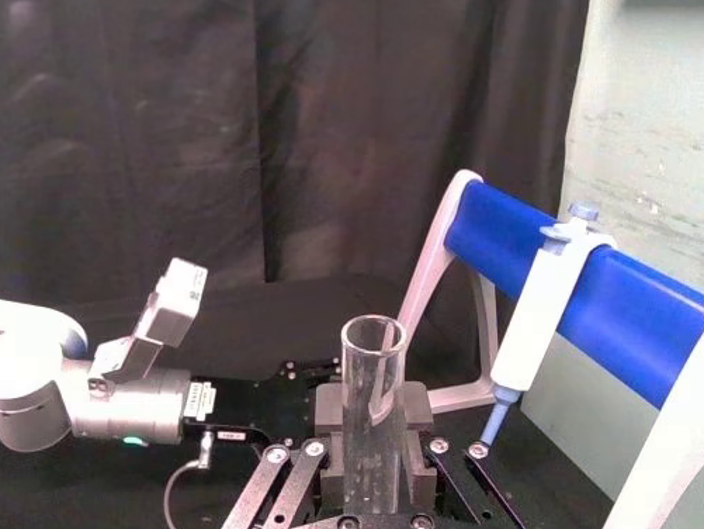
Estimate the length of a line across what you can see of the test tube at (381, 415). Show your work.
Real size ≈ 1.5 cm
Edges: (343, 415), (403, 415)
Size in pixels = 403 − 343 = 60 px
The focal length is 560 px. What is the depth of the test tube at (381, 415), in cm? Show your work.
Distance = focal length × real size ÷ size in pixels = 560 × 1.5 ÷ 60 = 14.0 cm
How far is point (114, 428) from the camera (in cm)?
40.8
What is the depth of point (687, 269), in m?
0.730
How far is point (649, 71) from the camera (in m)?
0.754
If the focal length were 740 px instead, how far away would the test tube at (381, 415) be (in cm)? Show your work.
Distance = focal length × real size ÷ size in pixels = 740 × 1.5 ÷ 60 = 18.5 cm
